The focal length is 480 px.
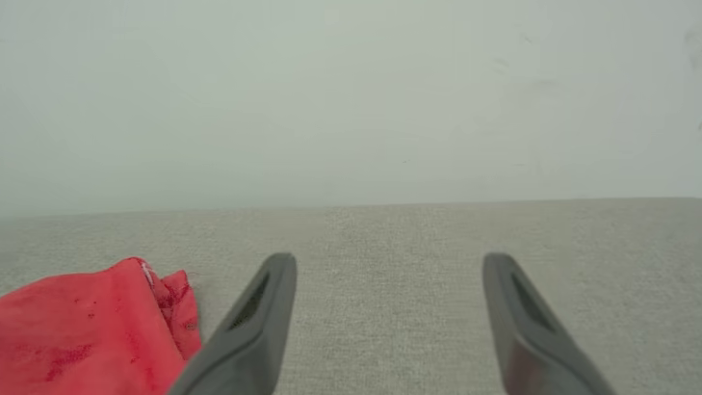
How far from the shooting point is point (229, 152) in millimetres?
621

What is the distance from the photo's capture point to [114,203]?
67.9 centimetres

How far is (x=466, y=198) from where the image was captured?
1.985 feet

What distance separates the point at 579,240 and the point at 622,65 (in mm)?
272

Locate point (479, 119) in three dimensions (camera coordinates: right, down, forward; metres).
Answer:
(0.152, -0.092, 0.561)

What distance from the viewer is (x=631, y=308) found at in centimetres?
27.5

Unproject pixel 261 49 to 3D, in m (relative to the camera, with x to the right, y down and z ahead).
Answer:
(-0.102, -0.168, 0.561)

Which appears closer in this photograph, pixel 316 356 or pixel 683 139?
pixel 316 356

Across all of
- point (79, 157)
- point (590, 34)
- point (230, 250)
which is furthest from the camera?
point (79, 157)

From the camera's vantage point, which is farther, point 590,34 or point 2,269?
point 590,34

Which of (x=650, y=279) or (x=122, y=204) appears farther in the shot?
(x=122, y=204)

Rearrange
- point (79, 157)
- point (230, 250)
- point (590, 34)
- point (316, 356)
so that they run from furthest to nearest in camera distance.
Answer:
point (79, 157) > point (590, 34) > point (230, 250) > point (316, 356)

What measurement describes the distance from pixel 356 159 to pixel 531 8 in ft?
0.850

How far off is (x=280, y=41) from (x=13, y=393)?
432 millimetres

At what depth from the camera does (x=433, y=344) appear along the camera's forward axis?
10.35 inches

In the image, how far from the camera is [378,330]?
0.277 m

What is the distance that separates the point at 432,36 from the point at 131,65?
0.356 meters

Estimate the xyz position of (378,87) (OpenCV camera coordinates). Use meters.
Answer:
(0.033, -0.128, 0.561)

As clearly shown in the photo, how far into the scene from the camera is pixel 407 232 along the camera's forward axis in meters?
0.387

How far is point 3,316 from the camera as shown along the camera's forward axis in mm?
259

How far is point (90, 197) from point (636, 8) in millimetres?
720

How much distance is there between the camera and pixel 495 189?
59.5 centimetres

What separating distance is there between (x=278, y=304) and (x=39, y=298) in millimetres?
263
